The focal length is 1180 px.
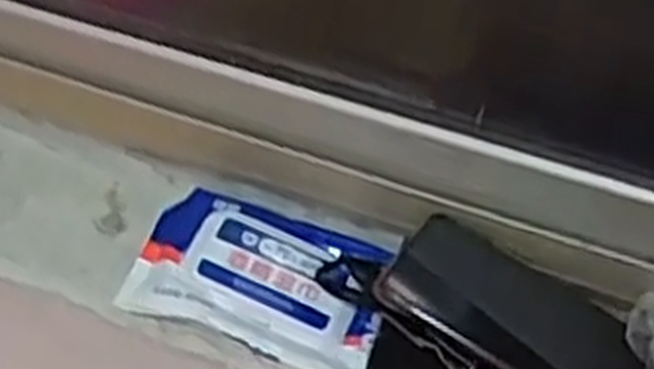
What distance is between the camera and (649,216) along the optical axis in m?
0.607

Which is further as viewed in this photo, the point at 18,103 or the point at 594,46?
the point at 594,46

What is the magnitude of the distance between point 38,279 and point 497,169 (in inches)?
10.66

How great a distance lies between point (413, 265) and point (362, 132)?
94mm

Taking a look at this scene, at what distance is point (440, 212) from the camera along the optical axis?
0.656 m

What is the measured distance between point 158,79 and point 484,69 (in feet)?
2.504

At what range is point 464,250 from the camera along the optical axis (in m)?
0.664

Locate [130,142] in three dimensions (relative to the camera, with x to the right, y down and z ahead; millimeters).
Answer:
(-121, -26, 727)

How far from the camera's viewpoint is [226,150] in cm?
69.1

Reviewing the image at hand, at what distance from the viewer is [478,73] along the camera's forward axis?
55.32 inches

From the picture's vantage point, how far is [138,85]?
69.8cm

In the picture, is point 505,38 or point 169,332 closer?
point 169,332

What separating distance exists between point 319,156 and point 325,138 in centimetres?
1.3

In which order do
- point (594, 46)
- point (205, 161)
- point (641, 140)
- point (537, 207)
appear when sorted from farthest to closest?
1. point (641, 140)
2. point (594, 46)
3. point (205, 161)
4. point (537, 207)

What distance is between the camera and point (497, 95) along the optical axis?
1.439m

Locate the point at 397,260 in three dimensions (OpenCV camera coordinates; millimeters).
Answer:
(41, 44, 686)

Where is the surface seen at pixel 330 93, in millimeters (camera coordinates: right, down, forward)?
(2, -50, 651)

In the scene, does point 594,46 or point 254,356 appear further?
point 594,46

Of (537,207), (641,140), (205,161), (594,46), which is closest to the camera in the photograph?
(537,207)

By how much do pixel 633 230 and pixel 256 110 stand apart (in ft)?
0.707

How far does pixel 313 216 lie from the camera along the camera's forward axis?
700 mm

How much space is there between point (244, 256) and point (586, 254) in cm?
18.5

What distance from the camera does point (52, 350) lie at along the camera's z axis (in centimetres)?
71.7
